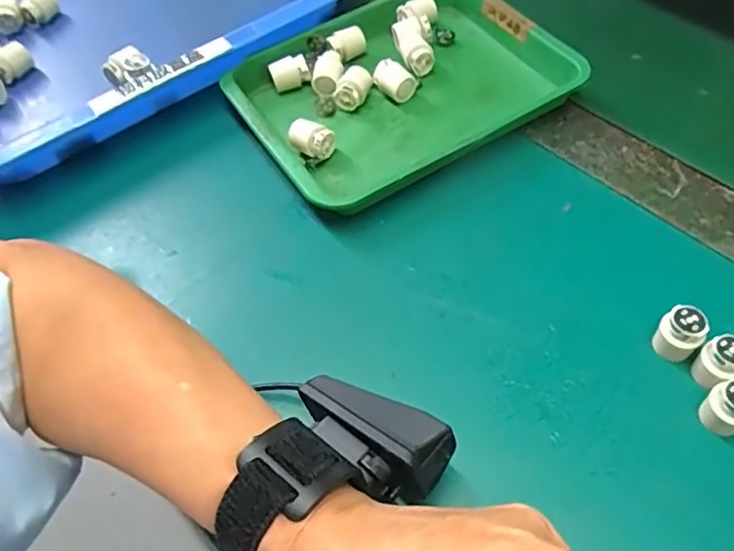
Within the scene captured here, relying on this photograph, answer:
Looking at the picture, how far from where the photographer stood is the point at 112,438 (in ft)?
0.757

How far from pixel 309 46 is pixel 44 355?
305 millimetres

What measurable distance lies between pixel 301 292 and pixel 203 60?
18.7cm

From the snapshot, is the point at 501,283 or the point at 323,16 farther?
the point at 323,16

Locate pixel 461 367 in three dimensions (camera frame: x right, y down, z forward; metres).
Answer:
(0.050, 0.049, 0.308)

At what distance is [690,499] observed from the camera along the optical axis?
25.9cm

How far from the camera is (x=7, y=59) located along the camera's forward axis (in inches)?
18.07

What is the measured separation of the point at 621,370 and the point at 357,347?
14.0 centimetres

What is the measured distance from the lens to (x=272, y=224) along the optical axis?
1.205 ft

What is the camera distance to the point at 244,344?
1.083 ft

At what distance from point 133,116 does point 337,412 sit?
28.2 cm

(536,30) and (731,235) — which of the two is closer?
(731,235)

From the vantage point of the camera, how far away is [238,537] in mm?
200

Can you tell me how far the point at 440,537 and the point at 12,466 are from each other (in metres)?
0.166

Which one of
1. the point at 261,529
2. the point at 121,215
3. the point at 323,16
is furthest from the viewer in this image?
the point at 323,16

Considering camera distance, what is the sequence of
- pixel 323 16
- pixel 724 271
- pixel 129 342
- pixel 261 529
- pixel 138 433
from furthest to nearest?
pixel 323 16 > pixel 724 271 > pixel 129 342 > pixel 138 433 > pixel 261 529

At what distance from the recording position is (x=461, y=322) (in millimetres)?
326

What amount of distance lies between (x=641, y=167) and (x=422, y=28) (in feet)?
0.624

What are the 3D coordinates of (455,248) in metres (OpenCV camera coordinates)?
(0.054, -0.016, 0.352)

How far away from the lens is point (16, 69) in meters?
0.466

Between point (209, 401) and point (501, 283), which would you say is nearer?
point (209, 401)

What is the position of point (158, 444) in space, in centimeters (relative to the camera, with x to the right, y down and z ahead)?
(-7.8, 6.4, 22.2)

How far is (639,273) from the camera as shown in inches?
13.07
